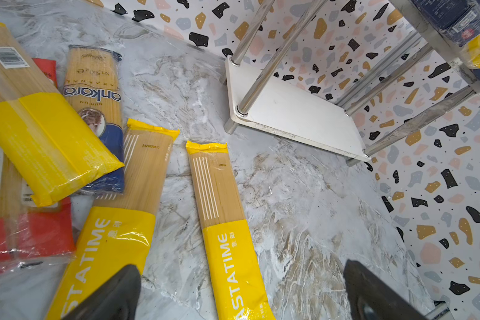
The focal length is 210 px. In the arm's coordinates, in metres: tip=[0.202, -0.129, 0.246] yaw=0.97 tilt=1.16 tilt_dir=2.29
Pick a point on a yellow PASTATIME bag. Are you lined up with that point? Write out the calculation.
Yellow PASTATIME bag: at (245, 314)
Spot straight below the gripper: (146, 304)
Error right in the picture: about 0.130 m
Error up in the picture: about -0.010 m
Picture right, in the arm's axes = (cos(yaw), sin(yaw)) = (cos(0.97), sin(0.97)) = (0.565, 0.825)
Picture up, in the arm's axes = (-sin(yaw), cos(yaw)) = (-0.825, 0.565)
Move = error right * picture right + error up * picture up = 0.130 * (0.565, 0.825) + (-0.010) * (-0.825, 0.565) = (0.082, 0.102) m
Goal = tip + move = (0.202, -0.129) + (0.082, 0.102) = (0.284, -0.027) m
Length of the move = sqrt(0.082^2 + 0.102^2) = 0.131 m
Lined up (within 0.02 m)? 0.131 >= 0.02, so no
